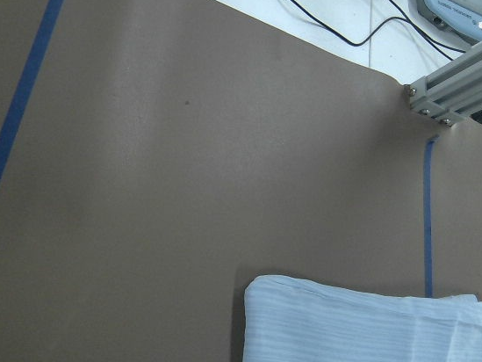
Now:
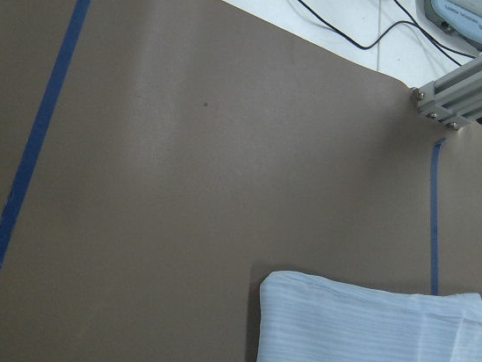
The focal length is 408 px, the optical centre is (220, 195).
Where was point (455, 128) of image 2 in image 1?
[448, 125]
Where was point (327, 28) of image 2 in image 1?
[317, 24]
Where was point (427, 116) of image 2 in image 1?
[419, 112]
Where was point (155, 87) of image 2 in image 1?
[133, 85]
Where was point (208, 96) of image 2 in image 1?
[189, 94]
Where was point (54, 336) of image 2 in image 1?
[24, 349]
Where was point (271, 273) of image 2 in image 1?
[256, 278]
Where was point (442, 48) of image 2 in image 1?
[435, 44]
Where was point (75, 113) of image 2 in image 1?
[47, 113]
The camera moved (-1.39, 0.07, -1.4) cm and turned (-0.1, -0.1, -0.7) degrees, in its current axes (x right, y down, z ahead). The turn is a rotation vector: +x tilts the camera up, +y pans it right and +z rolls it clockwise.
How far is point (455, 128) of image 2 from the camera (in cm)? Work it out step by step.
In image 1: (448, 125)
Lens distortion: small
Without the rotation = (448, 125) rotated by (0.1, 0.1, 0.7) degrees = (450, 127)
Shift in x = 450 − 455 = -5 px, too small to triangulate
Depth ≈ 48.9 cm
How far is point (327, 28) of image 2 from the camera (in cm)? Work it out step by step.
In image 1: (317, 24)
Lens distortion: small
Without the rotation = (317, 24) rotated by (0.1, 0.1, 0.7) degrees = (320, 24)
Shift in x = 320 − 327 = -7 px, too small to triangulate
Depth ≈ 60.4 cm
